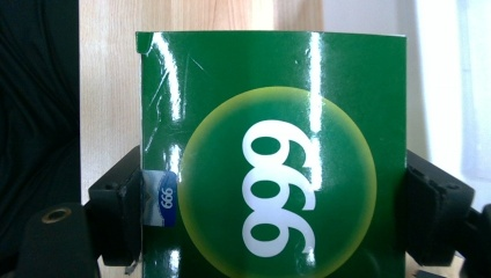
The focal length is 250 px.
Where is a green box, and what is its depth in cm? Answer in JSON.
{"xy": [273, 107], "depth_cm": 7.3}
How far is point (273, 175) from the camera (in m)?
0.073
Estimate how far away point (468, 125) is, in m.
0.259
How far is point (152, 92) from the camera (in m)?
0.073
